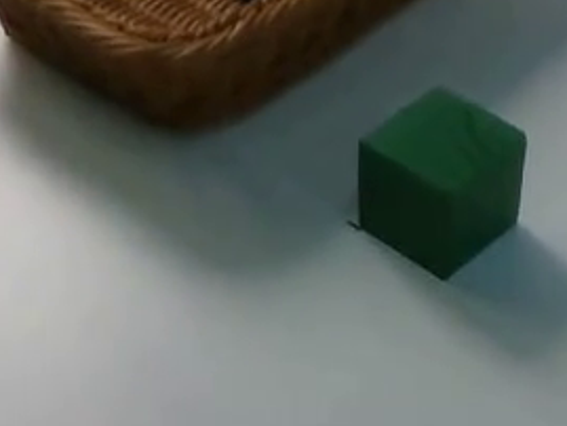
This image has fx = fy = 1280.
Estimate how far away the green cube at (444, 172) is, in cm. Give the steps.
True span ~ 6.6 cm
Edge pixels: (396, 248), (483, 111)
Span in the image = sqrt((483 - 396)**2 + (248 - 111)**2) = 162 px
Distance from the camera = focal length * true span / span in the image = 1280 * 6.6 / 162 = 52.1 cm
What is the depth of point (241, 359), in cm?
50.8
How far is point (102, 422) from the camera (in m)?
0.49
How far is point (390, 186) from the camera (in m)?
0.52
